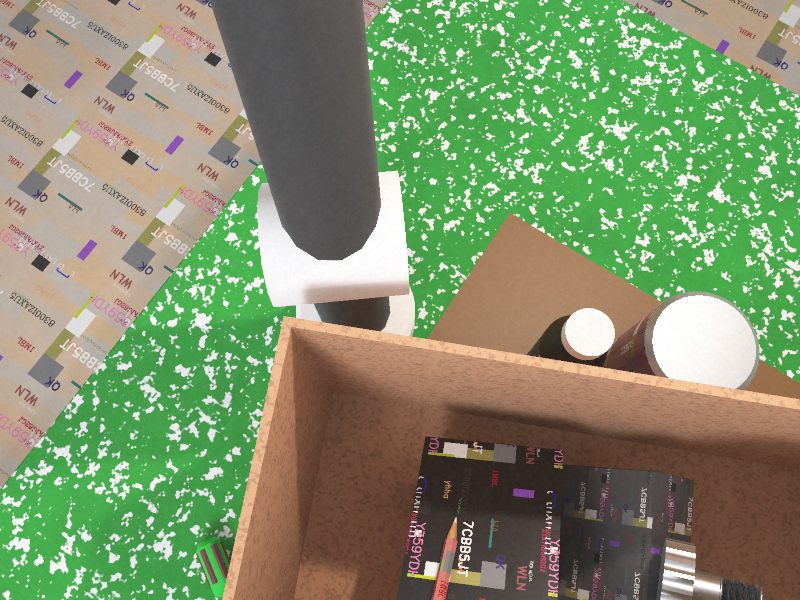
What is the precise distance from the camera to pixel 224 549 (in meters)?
0.541

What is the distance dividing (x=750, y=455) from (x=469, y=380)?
0.242 meters

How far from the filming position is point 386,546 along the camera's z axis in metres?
0.546

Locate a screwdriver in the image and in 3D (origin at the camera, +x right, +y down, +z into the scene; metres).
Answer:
(214, 564), at (-0.133, 0.190, 0.530)

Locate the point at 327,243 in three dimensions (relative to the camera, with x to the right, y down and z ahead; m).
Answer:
(-0.036, -0.028, 0.369)

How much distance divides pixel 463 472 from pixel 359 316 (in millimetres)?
122

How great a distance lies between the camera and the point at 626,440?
0.563m

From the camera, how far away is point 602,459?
22.09 inches

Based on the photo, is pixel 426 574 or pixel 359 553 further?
pixel 359 553

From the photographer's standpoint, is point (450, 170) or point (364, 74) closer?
point (364, 74)

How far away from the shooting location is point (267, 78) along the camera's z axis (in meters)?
0.267

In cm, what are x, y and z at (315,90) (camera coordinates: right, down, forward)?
(-3.1, -7.7, 27.3)

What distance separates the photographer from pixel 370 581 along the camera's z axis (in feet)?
1.770

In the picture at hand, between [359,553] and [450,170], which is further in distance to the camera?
[450,170]

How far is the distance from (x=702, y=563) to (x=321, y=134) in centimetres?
43.7

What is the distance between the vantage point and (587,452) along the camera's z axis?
0.563 metres

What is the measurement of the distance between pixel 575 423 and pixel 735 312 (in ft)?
0.426

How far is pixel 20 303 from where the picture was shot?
127.8cm
